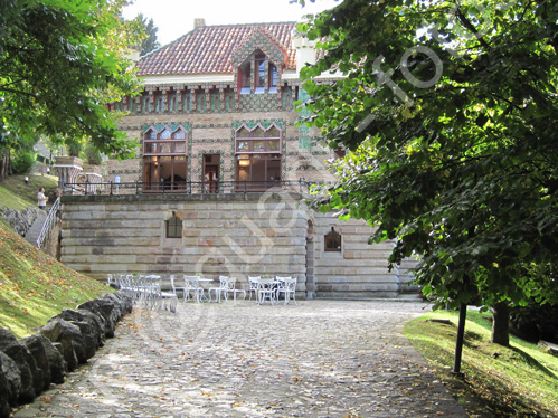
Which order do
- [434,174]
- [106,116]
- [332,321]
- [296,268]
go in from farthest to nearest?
1. [296,268]
2. [332,321]
3. [106,116]
4. [434,174]

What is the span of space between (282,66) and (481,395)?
79.5 feet

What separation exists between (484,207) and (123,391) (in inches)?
201

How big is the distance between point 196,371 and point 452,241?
4.91 m

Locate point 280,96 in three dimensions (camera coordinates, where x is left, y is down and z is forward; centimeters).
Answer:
(-7, -588, 3059)

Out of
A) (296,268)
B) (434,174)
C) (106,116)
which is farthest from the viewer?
(296,268)

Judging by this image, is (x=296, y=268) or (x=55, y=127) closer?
(x=55, y=127)

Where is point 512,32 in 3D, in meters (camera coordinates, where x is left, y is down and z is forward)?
(-2.58, -1.95, 6.35)

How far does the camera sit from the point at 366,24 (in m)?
6.70

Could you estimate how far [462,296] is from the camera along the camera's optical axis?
5.74 m

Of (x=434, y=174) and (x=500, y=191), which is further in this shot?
(x=434, y=174)

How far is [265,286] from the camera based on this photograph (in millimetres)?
25670

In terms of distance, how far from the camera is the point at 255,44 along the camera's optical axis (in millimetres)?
30422

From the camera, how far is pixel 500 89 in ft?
19.6

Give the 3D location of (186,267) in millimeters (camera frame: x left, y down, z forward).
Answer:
(4220, 2675, 26932)

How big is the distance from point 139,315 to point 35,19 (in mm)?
8358

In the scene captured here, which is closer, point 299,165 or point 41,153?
point 299,165

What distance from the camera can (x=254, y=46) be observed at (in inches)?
1196

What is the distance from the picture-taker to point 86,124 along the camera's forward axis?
1194 cm

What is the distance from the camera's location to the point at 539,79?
231 inches

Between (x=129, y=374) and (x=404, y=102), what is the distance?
18.4ft

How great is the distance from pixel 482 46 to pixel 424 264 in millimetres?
2956

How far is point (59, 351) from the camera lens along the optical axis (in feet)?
27.4
